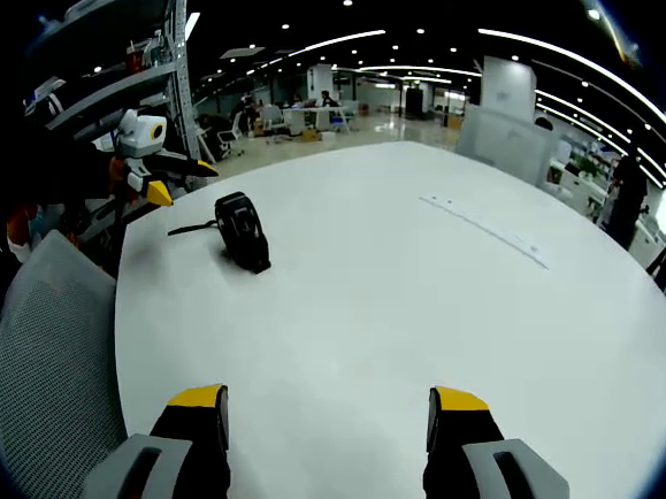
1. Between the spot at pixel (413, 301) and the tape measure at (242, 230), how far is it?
21.7 centimetres
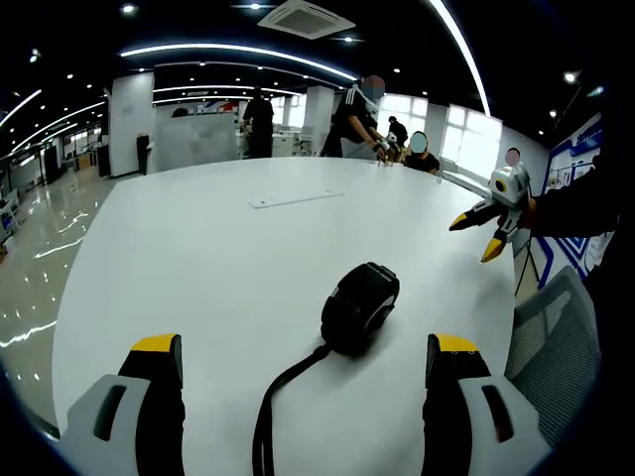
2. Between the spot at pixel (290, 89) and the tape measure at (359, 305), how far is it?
724.1 centimetres
